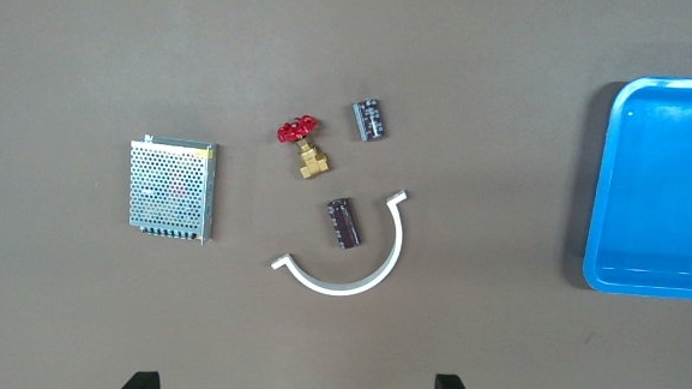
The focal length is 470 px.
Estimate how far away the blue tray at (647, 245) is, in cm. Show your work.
Real span ≈ 26.4 cm
Edge pixels: (645, 78), (645, 294)
Span in pixels = 294 - 78 = 216 px
Depth = focal length · real span / span in pixels = 470 · 26.4 / 216 = 57.4 cm
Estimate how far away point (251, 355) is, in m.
0.673
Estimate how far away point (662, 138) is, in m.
0.570
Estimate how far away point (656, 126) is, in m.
0.567
